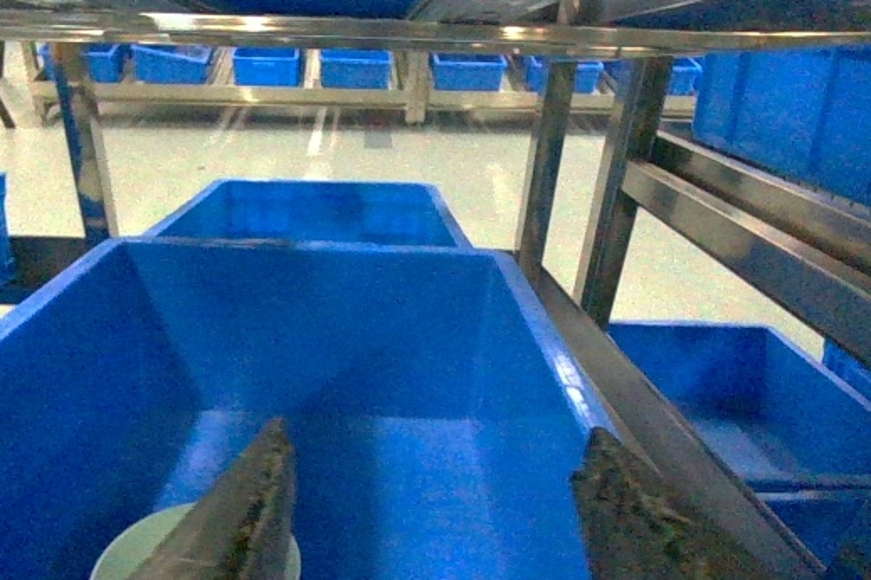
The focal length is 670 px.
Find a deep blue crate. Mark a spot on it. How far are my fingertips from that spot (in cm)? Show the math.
Where the fingertips would meet: pixel (435, 441), depth: about 10.1 cm
Deep blue crate: pixel (234, 209), depth: about 102.2 cm
Forward = object depth - fingertip depth = 102.2 - 10.1 = 92.1 cm
Right of the fingertips: about -22.3 cm
Down from the fingertips: about -14.6 cm
Distance = sqrt(forward^2 + right^2 + down^2) = sqrt(92.1^2 + (-22.3)^2 + (-14.6)^2) = 95.9 cm
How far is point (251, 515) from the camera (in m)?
0.079
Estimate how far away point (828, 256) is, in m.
0.564
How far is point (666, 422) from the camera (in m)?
0.607
